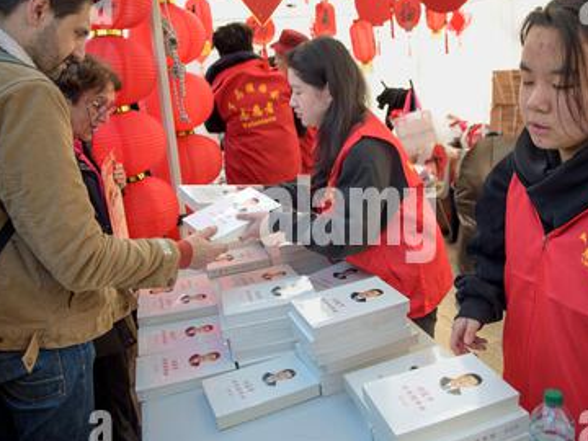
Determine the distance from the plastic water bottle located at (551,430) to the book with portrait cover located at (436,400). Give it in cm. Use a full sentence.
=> A string stretched from the plastic water bottle located at (551,430) to the book with portrait cover located at (436,400) would measure 19 centimetres.
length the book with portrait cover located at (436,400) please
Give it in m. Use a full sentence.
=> End to end, the book with portrait cover located at (436,400) spans about 0.23 metres.
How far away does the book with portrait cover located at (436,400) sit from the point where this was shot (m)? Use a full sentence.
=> The camera sees the book with portrait cover located at (436,400) at a depth of 1.12 metres.
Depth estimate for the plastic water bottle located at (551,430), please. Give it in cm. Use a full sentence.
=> In this image, the depth of the plastic water bottle located at (551,430) is roughly 113 centimetres.
